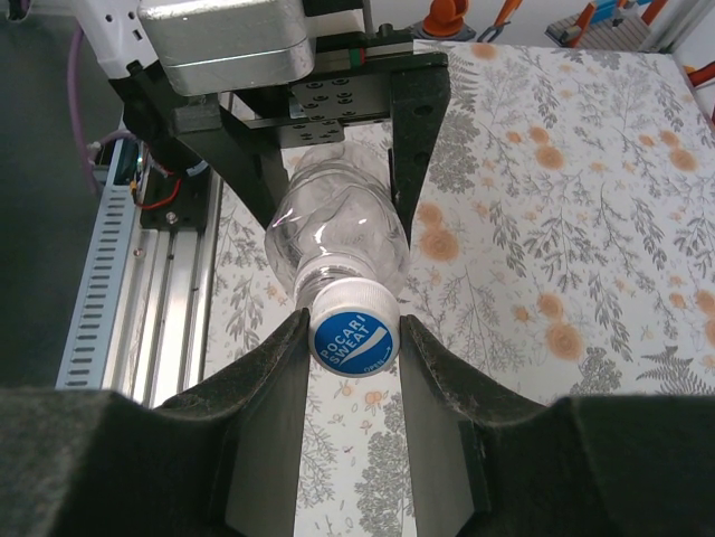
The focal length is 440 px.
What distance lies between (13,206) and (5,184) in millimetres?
35

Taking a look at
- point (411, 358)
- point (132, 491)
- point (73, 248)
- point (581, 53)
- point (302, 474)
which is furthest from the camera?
point (581, 53)

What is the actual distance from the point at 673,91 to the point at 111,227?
83.3 cm

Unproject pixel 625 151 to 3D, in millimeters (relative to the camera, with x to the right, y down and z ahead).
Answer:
(377, -163, 618)

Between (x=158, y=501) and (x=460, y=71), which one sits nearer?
(x=158, y=501)

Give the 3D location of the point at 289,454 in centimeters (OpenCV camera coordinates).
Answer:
(-1.7, 4.4, 10.4)

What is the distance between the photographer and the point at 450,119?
61.2 centimetres

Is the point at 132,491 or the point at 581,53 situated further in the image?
the point at 581,53

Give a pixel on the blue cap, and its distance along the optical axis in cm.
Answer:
(353,339), 13.5 cm

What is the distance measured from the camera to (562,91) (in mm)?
662

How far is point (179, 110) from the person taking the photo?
0.167 m

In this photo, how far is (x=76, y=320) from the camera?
43.6cm

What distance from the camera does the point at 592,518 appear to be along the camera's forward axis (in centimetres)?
3.4

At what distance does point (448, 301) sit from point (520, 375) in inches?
4.17

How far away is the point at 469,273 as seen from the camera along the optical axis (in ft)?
1.654

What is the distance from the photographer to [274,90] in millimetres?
203

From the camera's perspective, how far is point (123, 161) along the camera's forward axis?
52.8cm

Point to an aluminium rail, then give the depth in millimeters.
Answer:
(134, 303), 451 millimeters

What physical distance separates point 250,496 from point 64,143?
60.3cm
